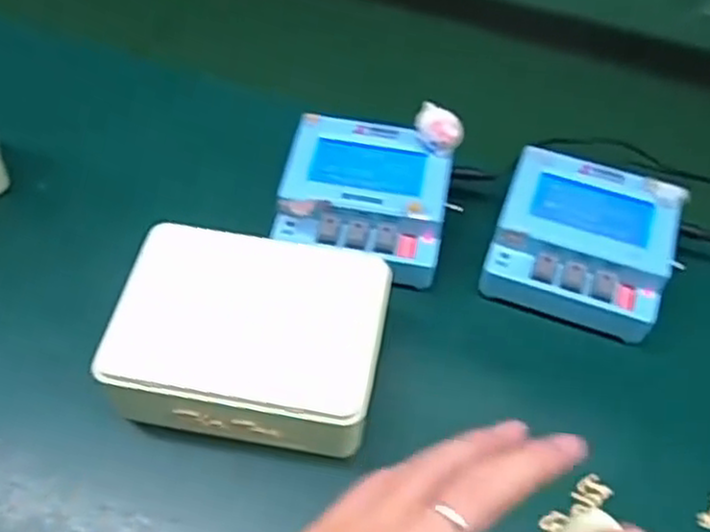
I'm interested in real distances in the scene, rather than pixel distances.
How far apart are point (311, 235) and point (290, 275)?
0.047 meters

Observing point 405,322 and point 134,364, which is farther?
point 405,322

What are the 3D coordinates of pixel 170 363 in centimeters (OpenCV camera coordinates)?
(-9.7, 5.1, 38.4)

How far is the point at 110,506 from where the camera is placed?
0.384 meters

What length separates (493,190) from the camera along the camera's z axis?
1.594 ft

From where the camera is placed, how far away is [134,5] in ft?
2.089

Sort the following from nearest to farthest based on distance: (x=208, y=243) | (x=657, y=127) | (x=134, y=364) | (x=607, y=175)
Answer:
1. (x=134, y=364)
2. (x=208, y=243)
3. (x=607, y=175)
4. (x=657, y=127)

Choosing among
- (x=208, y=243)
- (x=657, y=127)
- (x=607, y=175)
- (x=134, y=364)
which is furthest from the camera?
(x=657, y=127)

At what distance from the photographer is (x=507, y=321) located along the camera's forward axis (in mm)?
453

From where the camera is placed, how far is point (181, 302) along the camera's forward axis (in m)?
0.400

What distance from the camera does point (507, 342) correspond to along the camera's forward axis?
44.7 centimetres

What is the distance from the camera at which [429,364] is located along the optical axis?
437 mm

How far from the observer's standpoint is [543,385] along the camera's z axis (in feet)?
1.419

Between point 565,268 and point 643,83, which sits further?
point 643,83

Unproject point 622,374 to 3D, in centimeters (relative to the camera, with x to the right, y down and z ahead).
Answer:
(15.8, 6.4, 43.3)

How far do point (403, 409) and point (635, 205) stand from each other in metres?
0.193

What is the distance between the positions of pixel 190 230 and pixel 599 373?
0.255 metres

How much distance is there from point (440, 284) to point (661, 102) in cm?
34.1

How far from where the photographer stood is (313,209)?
0.451 metres

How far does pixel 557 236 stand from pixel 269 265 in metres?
0.172

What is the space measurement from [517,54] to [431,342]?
1.335ft

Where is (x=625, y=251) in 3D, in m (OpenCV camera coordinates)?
(0.160, -0.009, 0.431)

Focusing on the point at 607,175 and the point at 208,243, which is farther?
the point at 607,175
